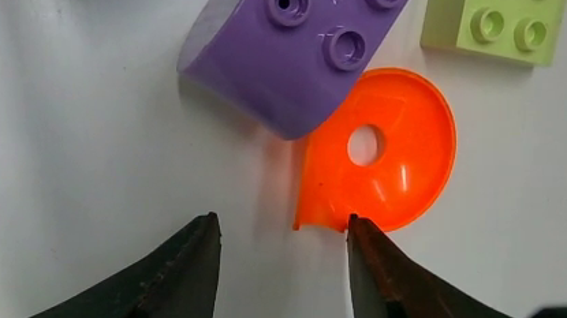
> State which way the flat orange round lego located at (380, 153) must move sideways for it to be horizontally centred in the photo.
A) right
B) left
B) left
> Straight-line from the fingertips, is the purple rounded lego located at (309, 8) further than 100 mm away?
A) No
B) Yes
A) No
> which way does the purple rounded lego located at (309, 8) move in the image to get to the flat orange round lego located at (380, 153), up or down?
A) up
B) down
B) down
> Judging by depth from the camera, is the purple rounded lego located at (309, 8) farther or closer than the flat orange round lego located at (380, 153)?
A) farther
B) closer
B) closer
